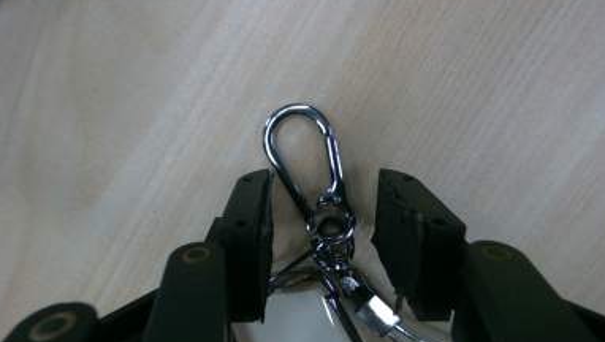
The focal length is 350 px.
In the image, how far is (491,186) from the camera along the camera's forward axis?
0.114 m

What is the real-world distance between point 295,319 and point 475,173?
0.242ft

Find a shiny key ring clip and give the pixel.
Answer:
[311, 179]

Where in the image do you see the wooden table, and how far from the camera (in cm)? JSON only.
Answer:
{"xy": [475, 78], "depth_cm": 10.8}

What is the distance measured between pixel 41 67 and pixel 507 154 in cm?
15.3

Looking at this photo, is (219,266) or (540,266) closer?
(219,266)

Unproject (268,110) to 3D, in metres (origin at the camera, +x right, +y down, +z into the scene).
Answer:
(-0.011, -0.020, 0.111)

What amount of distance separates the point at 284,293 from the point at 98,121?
82 mm

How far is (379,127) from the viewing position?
0.111 metres

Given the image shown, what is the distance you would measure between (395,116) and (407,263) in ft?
0.169

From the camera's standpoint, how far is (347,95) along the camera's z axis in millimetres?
110

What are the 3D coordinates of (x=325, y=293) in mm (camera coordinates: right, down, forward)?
(6, 34, 95)

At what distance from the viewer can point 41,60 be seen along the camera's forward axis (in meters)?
0.109

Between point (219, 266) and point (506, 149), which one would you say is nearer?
point (219, 266)

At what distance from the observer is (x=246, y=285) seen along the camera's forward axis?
7.2cm

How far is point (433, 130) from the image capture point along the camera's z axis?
111mm

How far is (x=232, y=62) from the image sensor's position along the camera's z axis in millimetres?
108

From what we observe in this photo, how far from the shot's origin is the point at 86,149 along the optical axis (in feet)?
0.371

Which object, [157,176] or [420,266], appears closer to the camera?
[420,266]
